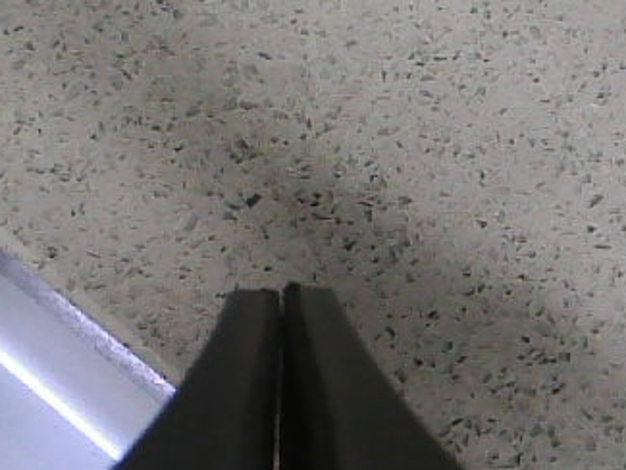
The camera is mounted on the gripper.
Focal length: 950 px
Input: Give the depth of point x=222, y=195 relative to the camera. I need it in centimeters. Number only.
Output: 22.6
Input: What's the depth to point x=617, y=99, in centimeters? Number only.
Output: 24.7
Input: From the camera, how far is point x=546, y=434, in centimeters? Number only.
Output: 21.8
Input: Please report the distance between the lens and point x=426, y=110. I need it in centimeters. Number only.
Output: 24.0
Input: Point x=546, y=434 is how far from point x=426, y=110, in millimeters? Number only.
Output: 81
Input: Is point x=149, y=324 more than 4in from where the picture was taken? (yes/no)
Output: Yes
